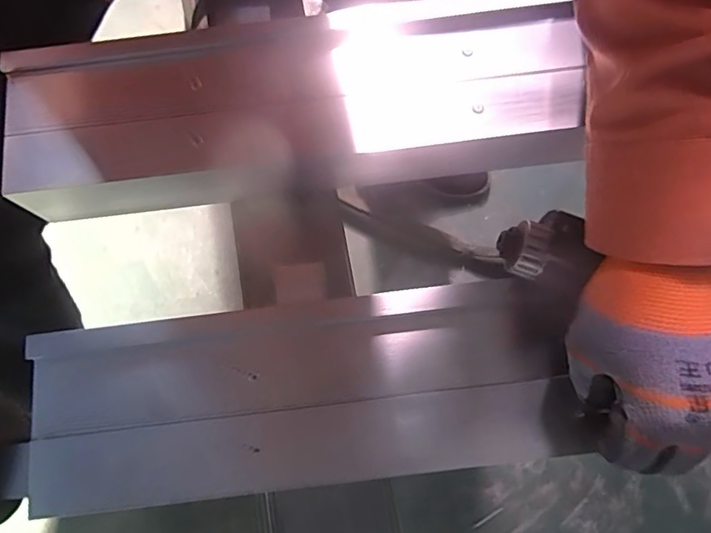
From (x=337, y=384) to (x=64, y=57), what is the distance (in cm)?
35.2

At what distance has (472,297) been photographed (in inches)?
14.28

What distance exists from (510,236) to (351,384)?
14.6cm

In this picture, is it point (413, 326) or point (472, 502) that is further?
point (472, 502)

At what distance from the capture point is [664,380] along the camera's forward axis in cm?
25.4

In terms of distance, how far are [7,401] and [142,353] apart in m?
0.140

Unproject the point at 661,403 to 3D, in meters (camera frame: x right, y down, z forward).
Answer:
(0.146, 0.066, 0.254)

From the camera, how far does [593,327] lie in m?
0.287

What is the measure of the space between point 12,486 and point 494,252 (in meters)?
0.783

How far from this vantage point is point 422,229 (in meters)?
0.978

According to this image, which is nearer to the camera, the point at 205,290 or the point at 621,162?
the point at 621,162

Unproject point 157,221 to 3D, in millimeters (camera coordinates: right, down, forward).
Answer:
(-379, -87, 960)

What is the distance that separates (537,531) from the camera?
2.889 ft

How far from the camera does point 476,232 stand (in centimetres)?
97.1

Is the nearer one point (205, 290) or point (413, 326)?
point (413, 326)

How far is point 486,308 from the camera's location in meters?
0.363

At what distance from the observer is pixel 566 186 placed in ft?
3.094

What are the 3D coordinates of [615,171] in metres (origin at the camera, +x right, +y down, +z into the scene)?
(0.136, -0.050, 0.275)

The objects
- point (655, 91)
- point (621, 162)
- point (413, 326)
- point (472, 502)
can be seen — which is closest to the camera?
point (655, 91)

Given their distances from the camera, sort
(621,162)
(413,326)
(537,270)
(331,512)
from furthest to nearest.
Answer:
(331,512) → (413,326) → (537,270) → (621,162)

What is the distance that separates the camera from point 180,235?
957 mm

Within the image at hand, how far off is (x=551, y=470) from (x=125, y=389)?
2.522ft

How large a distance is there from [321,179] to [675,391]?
310mm
